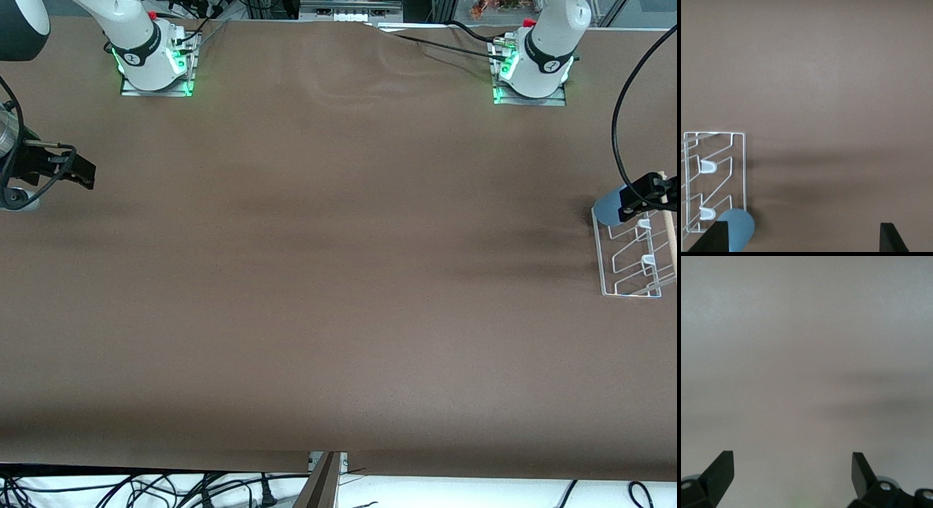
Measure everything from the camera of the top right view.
Operator: right of the claw: the cup at (x=735, y=233)? Answer yes or no.
Robot: No.
Operator: What's the distance to the cup at (x=735, y=233) from the camera position?
Robot: 0.480 m from the camera.
Operator: Do the fingers need to come up or go down in the wrist cam's view to aim at the cup at (x=735, y=233)?
Robot: Shift down, then it points at the cup at (x=735, y=233).
